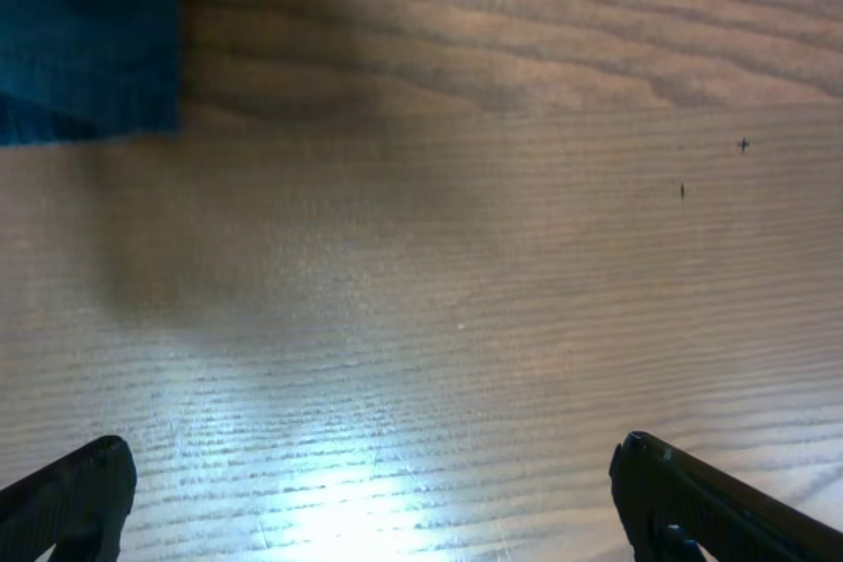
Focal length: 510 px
**Question:** How far must the end effector travel sideways and vertically to aim directly at the dark shirt at [28, 63], in centimeters?
**Answer:** In the wrist camera view, aligning the jaws with the dark shirt at [28, 63] takes a move of 9.5 cm left and 6.5 cm up.

**Question:** Can you tell how far the dark shirt at [28, 63] is from the camera, in centimeters?
**Answer:** In camera coordinates, the dark shirt at [28, 63] has a depth of 13.9 cm.

